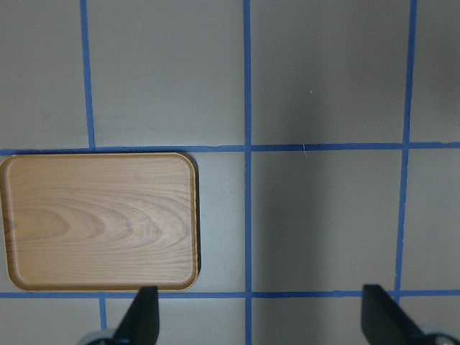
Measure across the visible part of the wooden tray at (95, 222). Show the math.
Physical size ≈ 22.3 cm
Opposite edges: (98, 154), (100, 290)
Size in pixels = √((100 - 98)² + (290 - 154)²) = 136 px
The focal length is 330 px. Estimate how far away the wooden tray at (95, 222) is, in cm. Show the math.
Distance = focal length · physical size / size in pixels = 330 · 22.3 / 136 = 54.1 cm
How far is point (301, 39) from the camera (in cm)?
49.6
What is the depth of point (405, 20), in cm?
49.0
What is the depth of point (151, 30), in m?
0.497
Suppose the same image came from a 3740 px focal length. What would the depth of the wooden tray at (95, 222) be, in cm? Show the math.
Distance = focal length · physical size / size in pixels = 3740 · 22.3 / 136 = 613.2 cm
